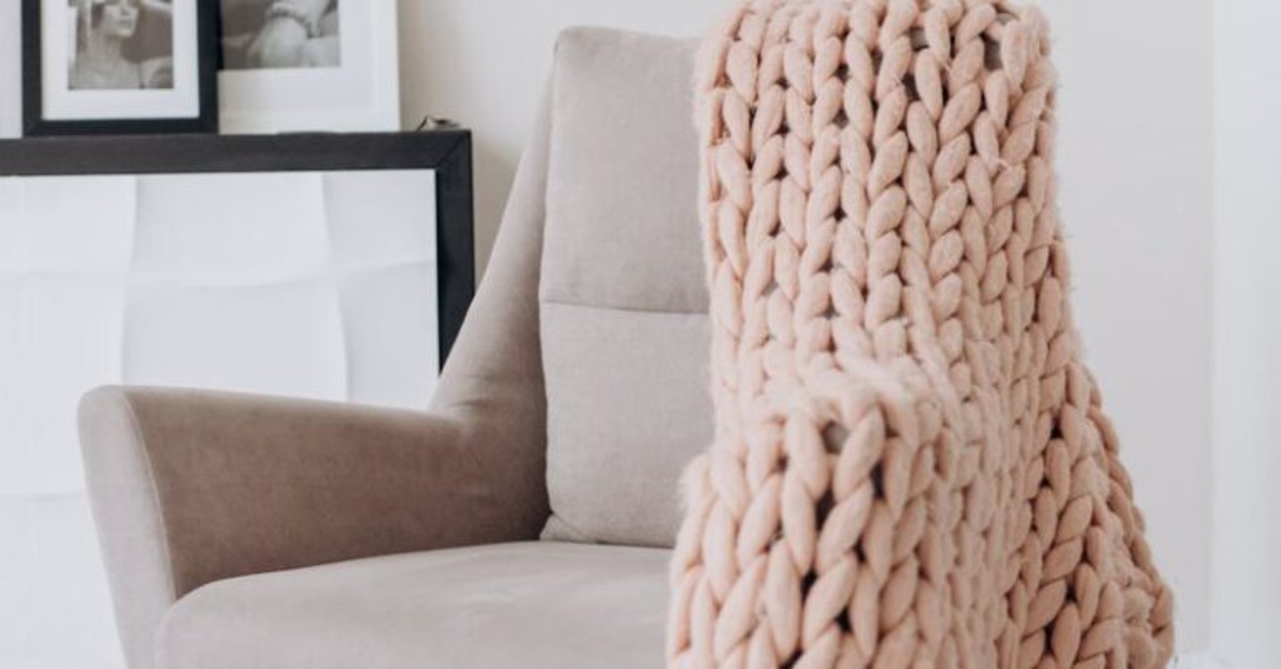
1. How much does the beige cushion seen at (621, 291) measure along its longest side?
[A] 0.6m
[B] 0.9m
[C] 1.2m
[D] 0.4m
A
2. Estimate depth: the beige cushion seen at (621, 291).
[A] 1.9m
[B] 3.0m
[C] 4.8m
B
